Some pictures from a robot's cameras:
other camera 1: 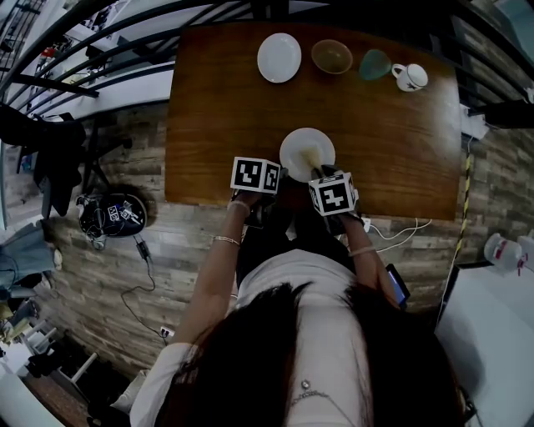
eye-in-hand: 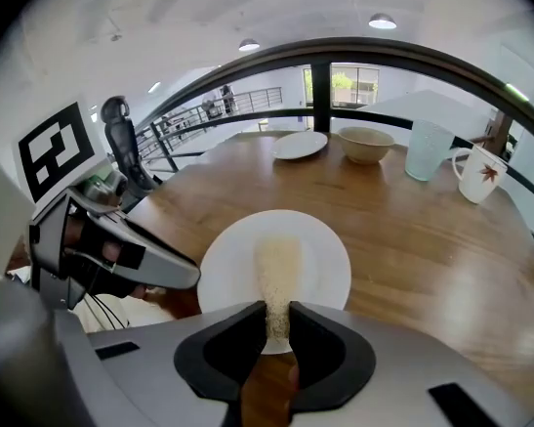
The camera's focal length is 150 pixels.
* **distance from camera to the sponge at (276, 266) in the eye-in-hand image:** 11.9 centimeters
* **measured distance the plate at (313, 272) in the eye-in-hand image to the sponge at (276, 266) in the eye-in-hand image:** 4.0 centimeters
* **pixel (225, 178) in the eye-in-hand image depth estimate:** 31.1 centimeters
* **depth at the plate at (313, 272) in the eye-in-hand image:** 12.9 centimeters
